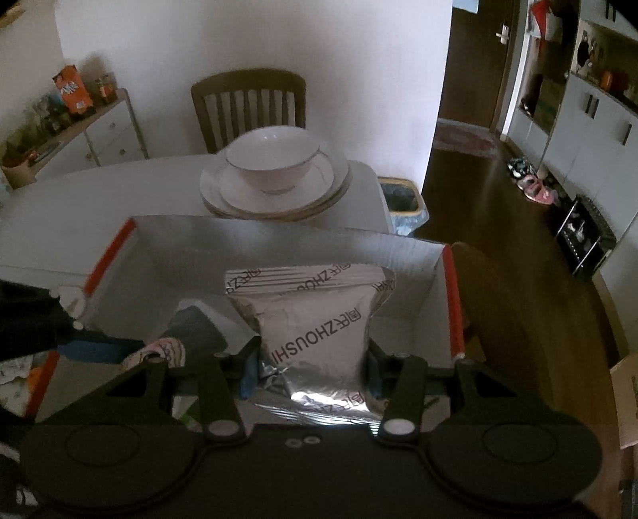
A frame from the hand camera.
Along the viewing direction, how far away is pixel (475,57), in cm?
181.7
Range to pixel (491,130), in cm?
232.8
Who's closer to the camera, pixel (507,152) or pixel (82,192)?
pixel (82,192)
